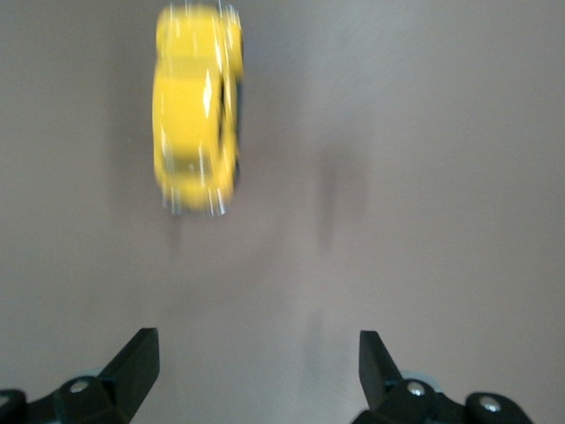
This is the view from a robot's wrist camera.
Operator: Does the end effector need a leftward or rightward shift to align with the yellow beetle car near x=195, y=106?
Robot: left
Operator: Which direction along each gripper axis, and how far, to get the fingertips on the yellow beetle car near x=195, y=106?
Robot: 30 mm left / 109 mm up / 5 mm forward
